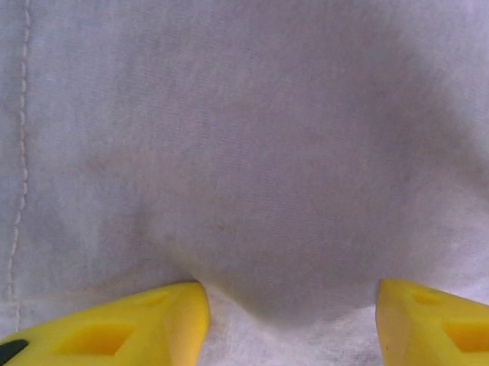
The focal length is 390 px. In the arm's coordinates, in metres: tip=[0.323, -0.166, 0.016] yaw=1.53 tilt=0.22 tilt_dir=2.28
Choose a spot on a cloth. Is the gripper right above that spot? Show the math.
Cloth: pixel (286, 111)
Where the gripper would land: (287, 300)
Gap right in the picture ≈ 0.000 m
Gap up in the picture ≈ 0.046 m
Picture right, in the arm's axes = (cos(yaw), sin(yaw)) = (cos(1.53), sin(1.53)) = (0.041, 0.999)
Picture up, in the arm's axes = (-sin(yaw), cos(yaw)) = (-0.999, 0.041)
Move = gap right × picture right + gap up × picture up = 0.000 × (0.041, 0.999) + 0.046 × (-0.999, 0.041) = (-0.046, 0.002) m
New position = tip + move = (0.323, -0.166) + (-0.046, 0.002) = (0.277, -0.164) m
Length of the move = √((-0.046)² + 0.002²) = 0.046 m
Lined up (within 0.02 m)? 0.046 ≥ 0.02, so no
